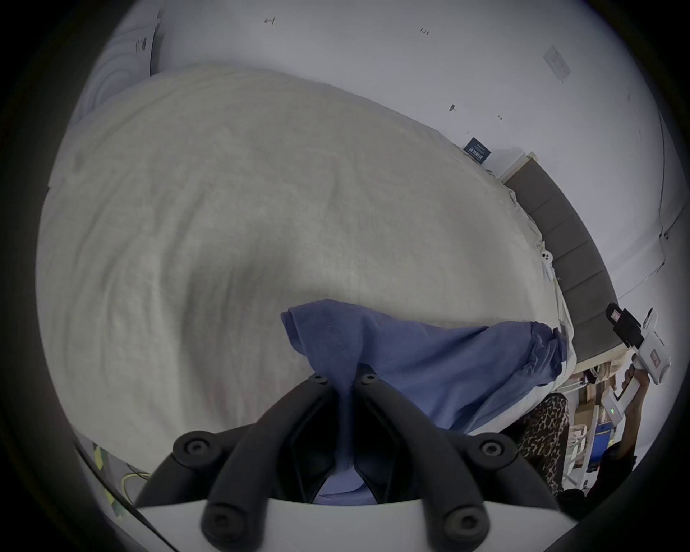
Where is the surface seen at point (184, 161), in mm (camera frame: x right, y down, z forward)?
(-217, -154, 187)

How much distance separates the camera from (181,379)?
11.3cm

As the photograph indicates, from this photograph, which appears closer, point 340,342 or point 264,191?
point 340,342

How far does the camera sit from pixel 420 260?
0.896ft

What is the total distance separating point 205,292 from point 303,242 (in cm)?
11.0

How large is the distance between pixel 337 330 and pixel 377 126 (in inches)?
22.68

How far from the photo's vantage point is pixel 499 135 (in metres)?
0.78

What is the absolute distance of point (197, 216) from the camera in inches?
6.75

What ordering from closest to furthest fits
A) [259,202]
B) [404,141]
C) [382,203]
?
[259,202] < [382,203] < [404,141]

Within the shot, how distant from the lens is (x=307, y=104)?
0.38 meters

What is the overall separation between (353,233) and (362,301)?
86 millimetres

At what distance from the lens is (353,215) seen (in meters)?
0.26

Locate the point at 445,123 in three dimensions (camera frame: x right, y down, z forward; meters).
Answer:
(0.531, -0.817, 0.799)

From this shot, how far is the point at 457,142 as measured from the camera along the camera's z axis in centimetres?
88.2

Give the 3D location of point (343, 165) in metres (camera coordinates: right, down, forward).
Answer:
(-0.004, -0.178, 0.296)

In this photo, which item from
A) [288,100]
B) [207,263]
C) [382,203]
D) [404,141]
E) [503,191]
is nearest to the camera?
[207,263]

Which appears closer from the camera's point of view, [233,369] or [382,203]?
[233,369]

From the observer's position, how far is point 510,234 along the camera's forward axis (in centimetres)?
52.3

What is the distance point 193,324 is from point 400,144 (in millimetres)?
575

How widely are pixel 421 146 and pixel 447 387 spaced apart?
2.114ft

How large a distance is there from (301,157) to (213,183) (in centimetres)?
13.7

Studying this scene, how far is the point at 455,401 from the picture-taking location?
0.17 metres

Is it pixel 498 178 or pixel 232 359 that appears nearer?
pixel 232 359
